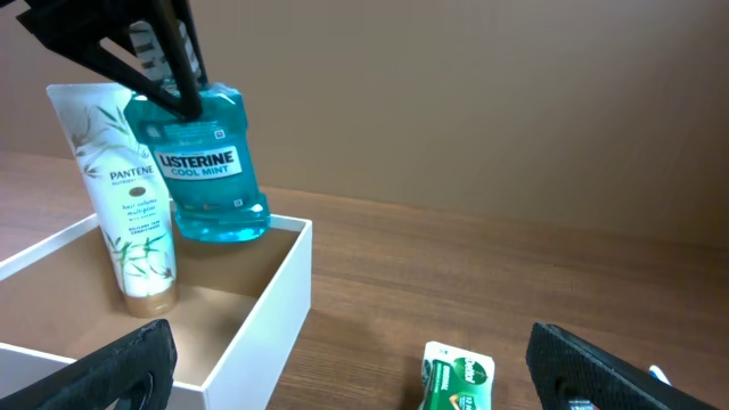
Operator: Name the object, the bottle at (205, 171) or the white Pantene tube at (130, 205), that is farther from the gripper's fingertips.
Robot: the white Pantene tube
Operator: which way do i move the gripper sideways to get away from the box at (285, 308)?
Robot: right
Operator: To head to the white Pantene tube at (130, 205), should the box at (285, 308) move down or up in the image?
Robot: up
